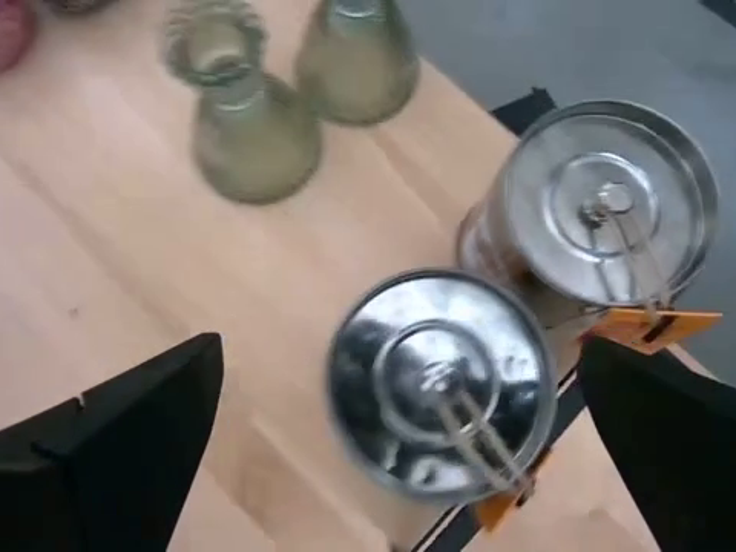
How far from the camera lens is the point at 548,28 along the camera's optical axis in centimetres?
137.0

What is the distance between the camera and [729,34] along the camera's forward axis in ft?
4.539

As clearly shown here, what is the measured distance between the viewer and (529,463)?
0.158 m

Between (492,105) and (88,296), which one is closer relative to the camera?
(88,296)

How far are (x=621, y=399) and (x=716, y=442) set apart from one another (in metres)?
0.021

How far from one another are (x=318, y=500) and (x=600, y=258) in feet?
0.960

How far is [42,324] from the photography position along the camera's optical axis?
390mm

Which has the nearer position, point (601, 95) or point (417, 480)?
point (417, 480)

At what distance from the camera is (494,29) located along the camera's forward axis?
53.75 inches

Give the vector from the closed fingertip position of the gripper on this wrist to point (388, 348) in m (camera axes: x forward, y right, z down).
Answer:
(0.050, -0.002, 0.005)

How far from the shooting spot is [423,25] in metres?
1.363

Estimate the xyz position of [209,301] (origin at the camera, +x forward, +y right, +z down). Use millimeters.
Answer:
(251, -81, 13)

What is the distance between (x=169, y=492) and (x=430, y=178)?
21.1 cm

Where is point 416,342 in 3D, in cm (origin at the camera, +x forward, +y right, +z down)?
(16.0, 1.5, 2.1)

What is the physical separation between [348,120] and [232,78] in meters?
0.090

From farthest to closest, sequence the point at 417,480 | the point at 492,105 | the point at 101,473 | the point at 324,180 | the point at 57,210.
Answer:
the point at 492,105
the point at 57,210
the point at 324,180
the point at 417,480
the point at 101,473

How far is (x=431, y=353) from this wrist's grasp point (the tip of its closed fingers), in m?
0.051

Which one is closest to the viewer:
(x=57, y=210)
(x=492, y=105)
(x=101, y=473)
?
(x=101, y=473)

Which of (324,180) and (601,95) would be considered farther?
(601,95)

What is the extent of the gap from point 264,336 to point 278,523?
0.196m

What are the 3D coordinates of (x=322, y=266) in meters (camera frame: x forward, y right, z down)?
(0.254, -0.023, -0.005)

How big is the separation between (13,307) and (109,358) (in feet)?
0.301

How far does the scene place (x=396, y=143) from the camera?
0.266 metres

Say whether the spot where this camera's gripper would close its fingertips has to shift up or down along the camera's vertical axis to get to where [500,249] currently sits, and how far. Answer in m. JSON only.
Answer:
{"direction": "up", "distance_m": 0.028}

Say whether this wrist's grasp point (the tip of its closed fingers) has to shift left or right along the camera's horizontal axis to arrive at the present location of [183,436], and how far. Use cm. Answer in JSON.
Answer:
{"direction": "left", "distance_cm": 4.1}

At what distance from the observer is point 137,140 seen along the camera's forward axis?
0.265 meters

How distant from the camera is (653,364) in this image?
0.089 metres
